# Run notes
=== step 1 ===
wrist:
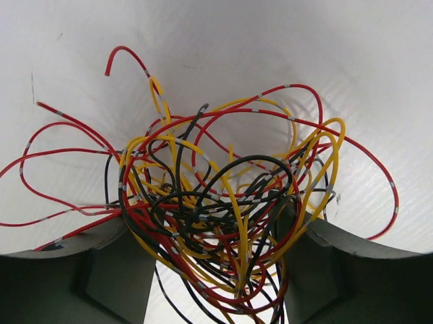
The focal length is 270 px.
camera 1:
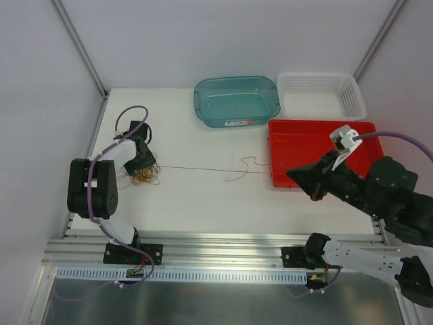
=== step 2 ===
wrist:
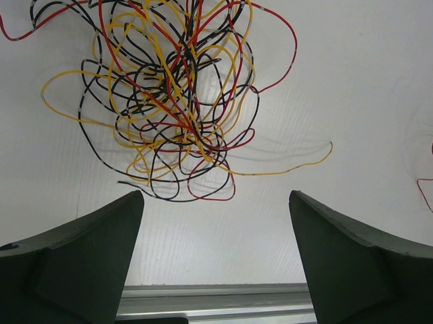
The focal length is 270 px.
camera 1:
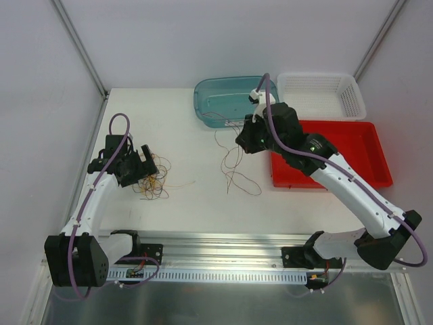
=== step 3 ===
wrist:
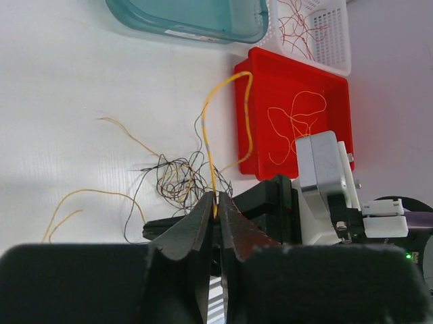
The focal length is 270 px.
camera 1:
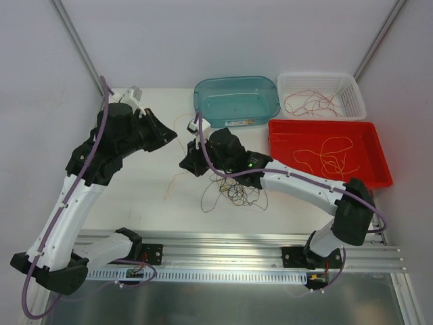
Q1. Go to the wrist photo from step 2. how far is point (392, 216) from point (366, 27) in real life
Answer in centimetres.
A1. 25.8 centimeters

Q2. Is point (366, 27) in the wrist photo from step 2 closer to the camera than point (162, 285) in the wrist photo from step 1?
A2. No

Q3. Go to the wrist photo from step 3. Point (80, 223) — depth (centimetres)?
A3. 42.4 centimeters

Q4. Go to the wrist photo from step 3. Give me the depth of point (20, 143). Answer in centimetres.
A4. 38.3 centimeters

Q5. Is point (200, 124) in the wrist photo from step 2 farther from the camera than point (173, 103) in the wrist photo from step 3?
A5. No

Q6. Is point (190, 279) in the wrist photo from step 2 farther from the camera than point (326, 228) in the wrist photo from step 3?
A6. Yes

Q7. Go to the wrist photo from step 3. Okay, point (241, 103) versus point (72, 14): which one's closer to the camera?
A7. Point (72, 14)

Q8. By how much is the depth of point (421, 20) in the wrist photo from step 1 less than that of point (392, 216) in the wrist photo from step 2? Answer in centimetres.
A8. 25.1 centimeters

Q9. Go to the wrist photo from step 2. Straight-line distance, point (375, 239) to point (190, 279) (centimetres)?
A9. 25.9 centimeters

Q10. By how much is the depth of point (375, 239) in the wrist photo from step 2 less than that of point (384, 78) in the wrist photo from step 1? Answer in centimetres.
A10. 5.0 centimeters

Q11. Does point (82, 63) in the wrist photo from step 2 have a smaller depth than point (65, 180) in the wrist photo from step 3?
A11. Yes

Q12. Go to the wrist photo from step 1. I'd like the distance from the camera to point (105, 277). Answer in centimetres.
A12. 7.5 centimeters

